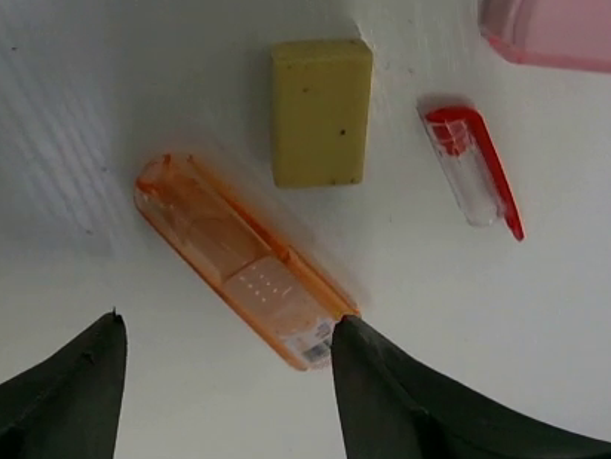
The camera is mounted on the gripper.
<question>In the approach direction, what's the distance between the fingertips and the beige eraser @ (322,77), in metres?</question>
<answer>About 0.030 m.</answer>
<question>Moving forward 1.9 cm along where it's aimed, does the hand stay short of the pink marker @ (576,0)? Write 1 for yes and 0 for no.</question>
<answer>1</answer>
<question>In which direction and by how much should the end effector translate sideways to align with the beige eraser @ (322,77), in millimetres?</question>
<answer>Right: 21 mm.</answer>
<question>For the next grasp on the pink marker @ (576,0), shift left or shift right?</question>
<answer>Right.</answer>
